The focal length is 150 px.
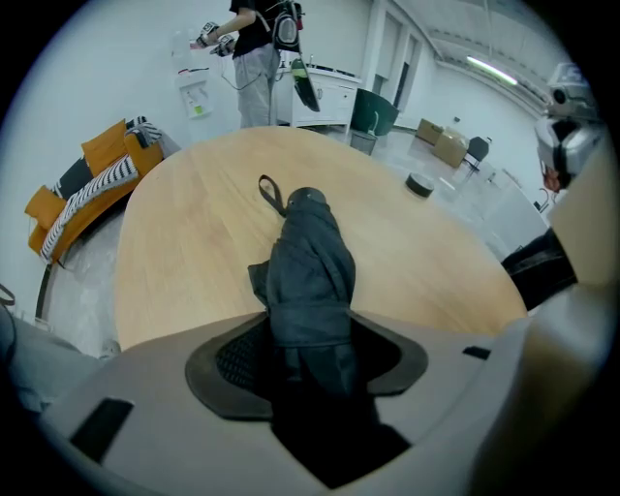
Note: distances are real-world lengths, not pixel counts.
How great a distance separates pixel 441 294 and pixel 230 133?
60.3 cm

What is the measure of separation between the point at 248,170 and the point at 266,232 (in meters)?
0.146

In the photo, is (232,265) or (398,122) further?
(398,122)

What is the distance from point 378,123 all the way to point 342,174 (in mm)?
2420

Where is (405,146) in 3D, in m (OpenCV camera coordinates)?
(1.588, -1.589, 1.871)

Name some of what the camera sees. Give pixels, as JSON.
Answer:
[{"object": "umbrella", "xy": [310, 258]}]

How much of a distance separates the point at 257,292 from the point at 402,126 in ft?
16.580

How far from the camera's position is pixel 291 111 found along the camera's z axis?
1.201 meters

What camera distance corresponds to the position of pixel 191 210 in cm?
16.3

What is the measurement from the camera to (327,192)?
0.201 metres

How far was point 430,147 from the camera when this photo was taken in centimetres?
236.9

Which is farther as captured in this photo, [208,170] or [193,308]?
[208,170]

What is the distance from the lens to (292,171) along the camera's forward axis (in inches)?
8.92

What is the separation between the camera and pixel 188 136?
1041 mm

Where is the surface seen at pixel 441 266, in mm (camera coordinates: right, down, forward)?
(166, 29, 144)

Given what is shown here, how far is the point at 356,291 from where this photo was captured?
0.125 meters

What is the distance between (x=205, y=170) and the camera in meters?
0.224
